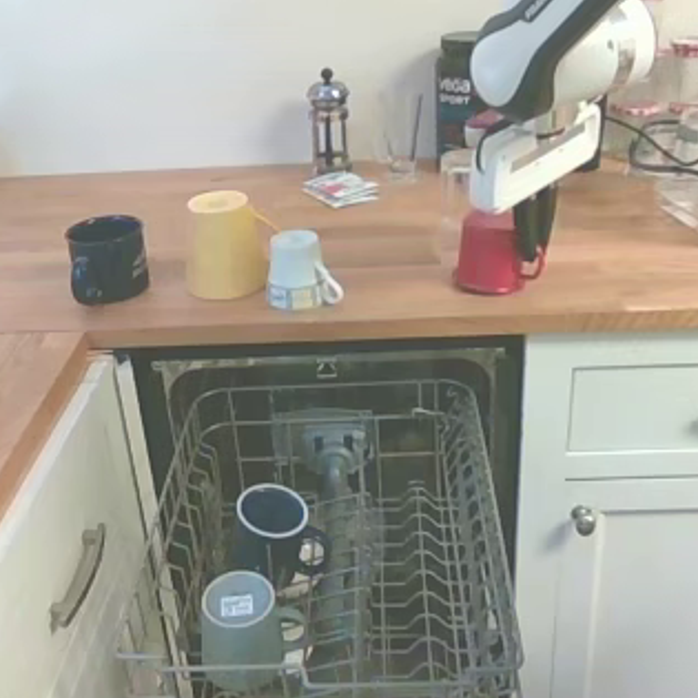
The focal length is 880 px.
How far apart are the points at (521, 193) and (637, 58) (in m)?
0.198
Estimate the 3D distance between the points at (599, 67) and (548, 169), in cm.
19.7
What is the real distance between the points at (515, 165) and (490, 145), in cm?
4.1
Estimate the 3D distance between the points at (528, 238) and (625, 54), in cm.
27.4
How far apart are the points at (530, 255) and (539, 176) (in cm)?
11.0
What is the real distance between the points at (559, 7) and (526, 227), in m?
0.342
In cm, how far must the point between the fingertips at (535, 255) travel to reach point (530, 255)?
1.5
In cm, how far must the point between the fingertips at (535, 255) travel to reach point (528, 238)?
3.7
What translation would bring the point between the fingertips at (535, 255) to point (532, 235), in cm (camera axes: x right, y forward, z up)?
-1.2, -3.5, 2.3
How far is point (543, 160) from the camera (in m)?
0.965
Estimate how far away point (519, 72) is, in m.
0.770
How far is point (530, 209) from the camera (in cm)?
99.0
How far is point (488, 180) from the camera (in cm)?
92.0
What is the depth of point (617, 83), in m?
0.818
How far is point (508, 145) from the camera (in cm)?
91.4
